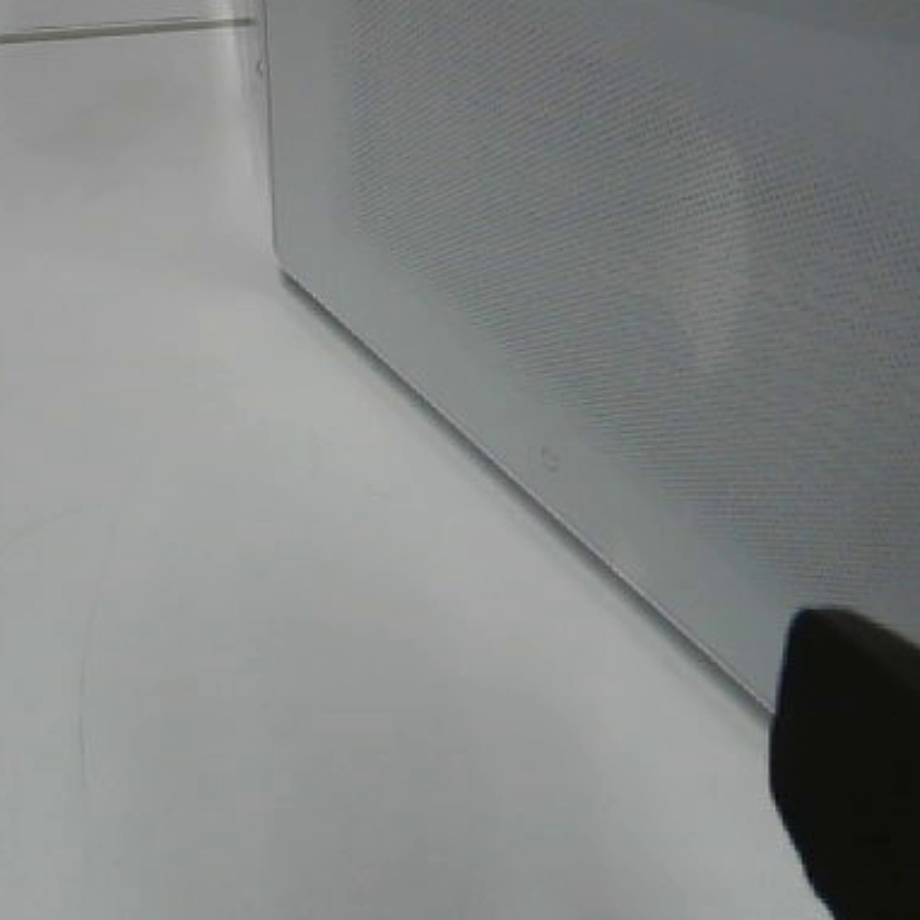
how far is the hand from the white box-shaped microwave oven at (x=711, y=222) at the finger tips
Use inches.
9.6 inches.
